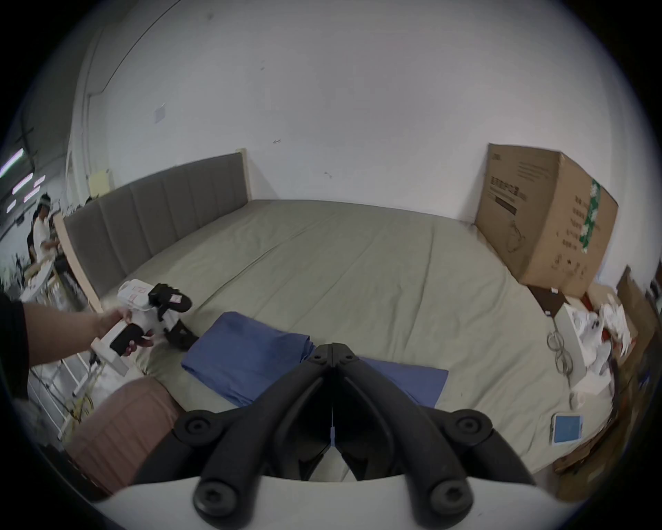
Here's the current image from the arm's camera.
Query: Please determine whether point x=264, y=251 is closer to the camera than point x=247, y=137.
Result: yes
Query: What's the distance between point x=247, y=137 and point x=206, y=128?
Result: 45.8 centimeters
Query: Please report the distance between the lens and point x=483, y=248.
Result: 69.6 centimeters
